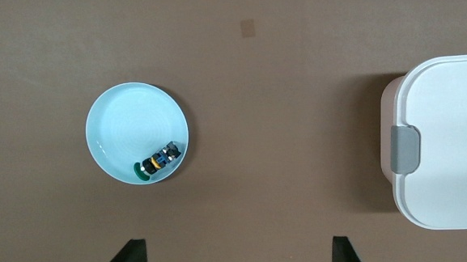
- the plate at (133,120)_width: 186 millimeters.
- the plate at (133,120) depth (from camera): 573 millimeters.
